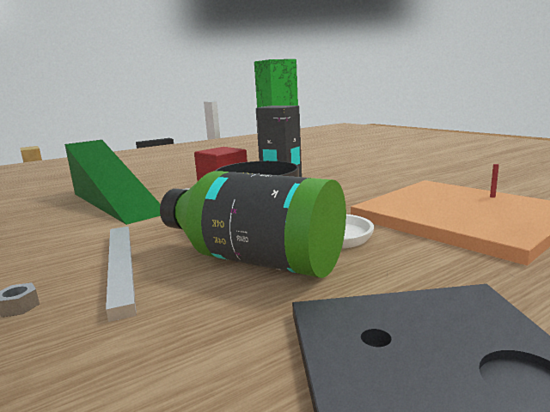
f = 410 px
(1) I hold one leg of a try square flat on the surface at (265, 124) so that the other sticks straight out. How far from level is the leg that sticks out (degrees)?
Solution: 0°
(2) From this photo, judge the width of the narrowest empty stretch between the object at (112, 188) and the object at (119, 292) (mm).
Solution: 30 mm
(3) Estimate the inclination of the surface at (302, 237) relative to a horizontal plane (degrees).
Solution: 81°
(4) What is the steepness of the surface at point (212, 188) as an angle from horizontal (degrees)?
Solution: 36°
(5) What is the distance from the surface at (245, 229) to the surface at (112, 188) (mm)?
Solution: 231 mm
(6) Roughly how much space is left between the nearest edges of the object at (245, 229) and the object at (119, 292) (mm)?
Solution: 29 mm
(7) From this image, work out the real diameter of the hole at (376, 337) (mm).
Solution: 13 mm
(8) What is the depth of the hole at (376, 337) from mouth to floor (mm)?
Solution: 6 mm
